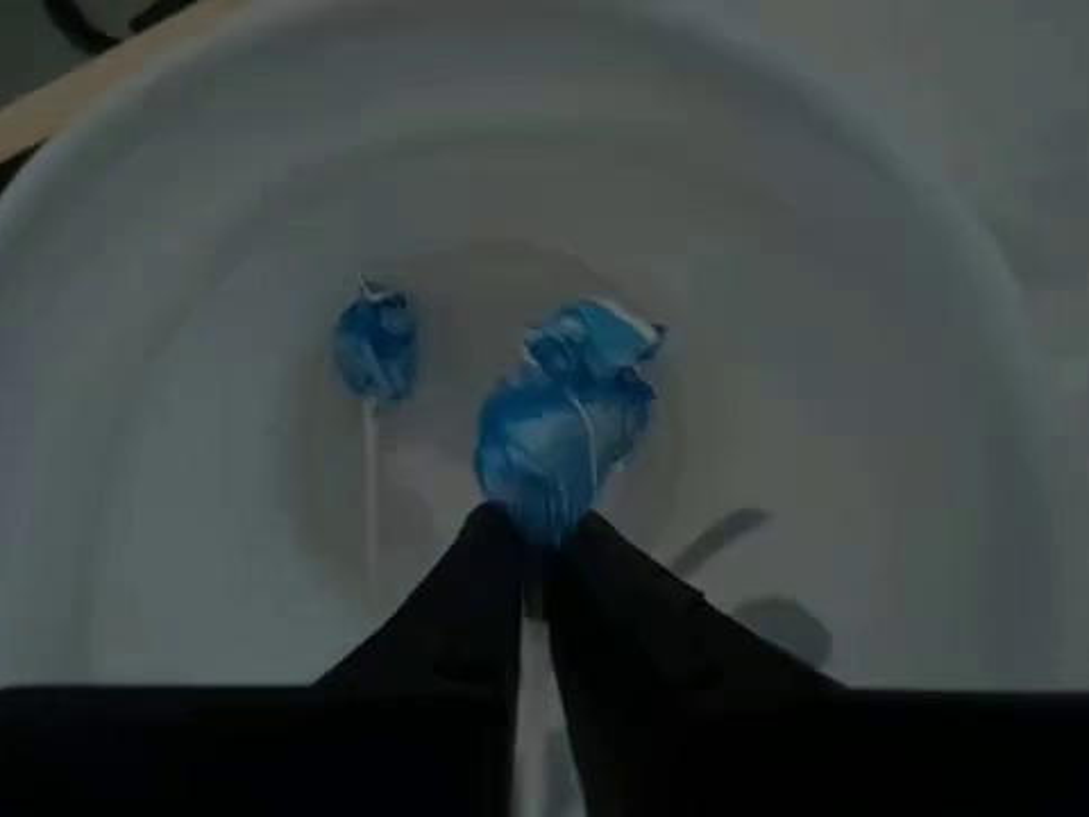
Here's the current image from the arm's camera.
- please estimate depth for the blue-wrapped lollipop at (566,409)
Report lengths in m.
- ~0.10 metres
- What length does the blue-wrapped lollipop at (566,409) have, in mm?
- ~33 millimetres
